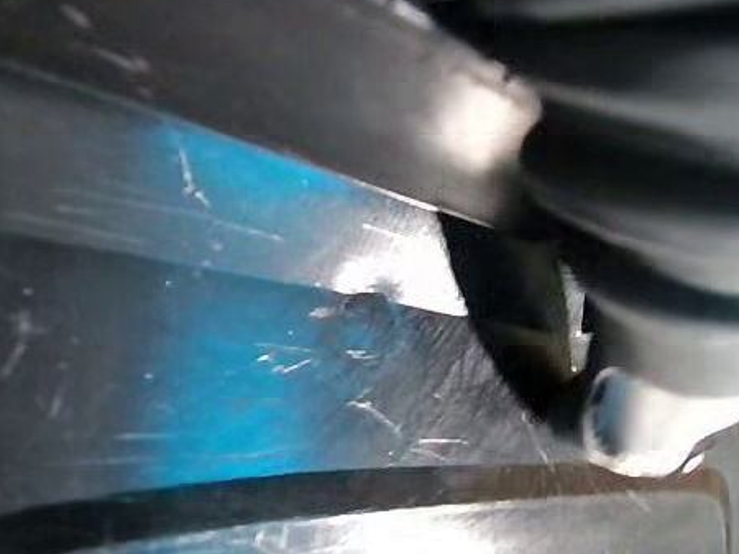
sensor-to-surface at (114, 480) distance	7.7 cm
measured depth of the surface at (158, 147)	7.2 cm
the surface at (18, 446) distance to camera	7.2 cm
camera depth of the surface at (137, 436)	7.9 cm
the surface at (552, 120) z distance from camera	6.9 cm
